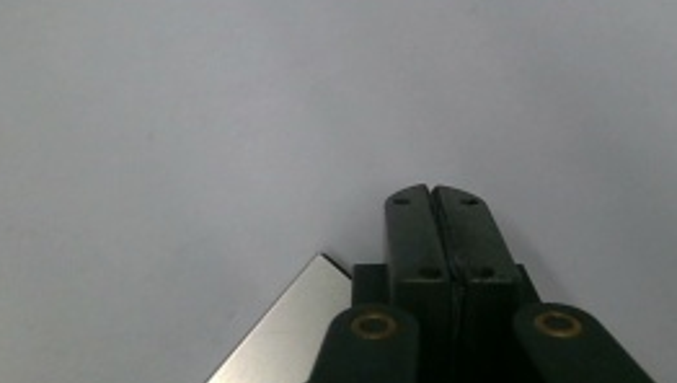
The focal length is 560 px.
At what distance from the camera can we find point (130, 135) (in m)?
0.119

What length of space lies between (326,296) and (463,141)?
0.140ft

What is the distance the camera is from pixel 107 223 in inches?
4.53

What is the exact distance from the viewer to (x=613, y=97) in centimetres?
11.3

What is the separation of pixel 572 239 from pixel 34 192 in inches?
4.26

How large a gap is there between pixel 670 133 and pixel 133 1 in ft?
0.386

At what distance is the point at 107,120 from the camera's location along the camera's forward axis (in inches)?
4.74

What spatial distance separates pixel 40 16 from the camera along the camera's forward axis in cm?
12.7

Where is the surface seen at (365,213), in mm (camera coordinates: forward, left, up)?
(111, -6, -4)

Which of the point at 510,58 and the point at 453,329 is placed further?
the point at 510,58

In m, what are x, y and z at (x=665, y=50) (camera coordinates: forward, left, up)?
(0.114, -0.070, 0.030)

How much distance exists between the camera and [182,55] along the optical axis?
122mm

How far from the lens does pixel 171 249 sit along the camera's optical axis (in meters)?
0.112

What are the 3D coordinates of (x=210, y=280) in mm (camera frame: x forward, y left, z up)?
(110, 24, -17)

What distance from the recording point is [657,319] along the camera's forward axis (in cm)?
10.2

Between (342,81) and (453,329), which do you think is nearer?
(453,329)

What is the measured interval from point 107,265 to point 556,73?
9.9 centimetres

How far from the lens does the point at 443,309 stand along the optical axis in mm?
76

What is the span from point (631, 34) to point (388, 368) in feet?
0.309

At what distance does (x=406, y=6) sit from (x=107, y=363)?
0.094 meters

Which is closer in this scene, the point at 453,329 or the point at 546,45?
the point at 453,329
